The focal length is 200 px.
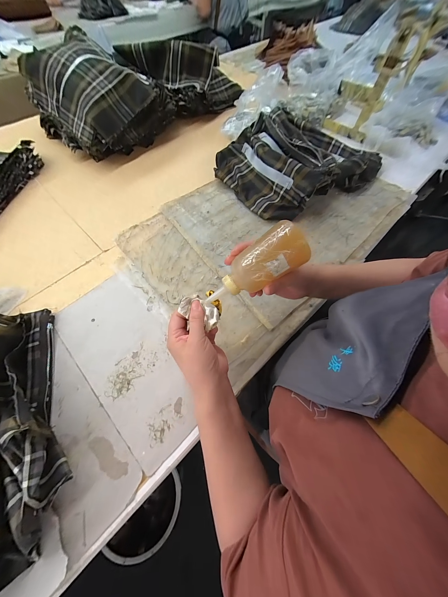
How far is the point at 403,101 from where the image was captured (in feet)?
2.398

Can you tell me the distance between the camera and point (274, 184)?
1.802 ft

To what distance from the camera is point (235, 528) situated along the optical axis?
24.0 cm

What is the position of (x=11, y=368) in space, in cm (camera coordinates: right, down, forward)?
(-38.1, 12.5, 36.7)

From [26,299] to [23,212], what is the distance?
29.4cm

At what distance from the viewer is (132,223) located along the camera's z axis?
0.562m

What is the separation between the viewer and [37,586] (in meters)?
0.253

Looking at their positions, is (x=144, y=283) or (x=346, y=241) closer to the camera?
(x=144, y=283)

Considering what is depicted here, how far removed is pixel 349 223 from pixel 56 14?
8.181 feet

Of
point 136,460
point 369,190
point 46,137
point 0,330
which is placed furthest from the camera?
point 46,137

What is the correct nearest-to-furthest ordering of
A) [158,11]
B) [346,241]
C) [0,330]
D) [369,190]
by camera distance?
[0,330] → [346,241] → [369,190] → [158,11]

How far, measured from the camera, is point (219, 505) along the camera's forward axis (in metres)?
0.250

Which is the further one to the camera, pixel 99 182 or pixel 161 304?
pixel 99 182

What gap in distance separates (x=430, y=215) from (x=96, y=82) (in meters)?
2.343

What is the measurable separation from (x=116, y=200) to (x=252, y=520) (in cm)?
74.6

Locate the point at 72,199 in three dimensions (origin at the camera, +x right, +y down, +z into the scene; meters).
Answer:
(-0.442, -0.290, 0.596)

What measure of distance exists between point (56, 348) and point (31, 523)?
0.249m

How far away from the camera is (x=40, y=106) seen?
0.654m

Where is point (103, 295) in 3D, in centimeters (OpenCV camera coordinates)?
(-27.0, -0.7, 45.8)

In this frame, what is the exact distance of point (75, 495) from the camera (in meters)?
0.297

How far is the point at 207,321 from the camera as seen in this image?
0.937ft

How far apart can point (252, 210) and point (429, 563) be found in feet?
1.940

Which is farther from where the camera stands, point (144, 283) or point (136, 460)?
point (144, 283)
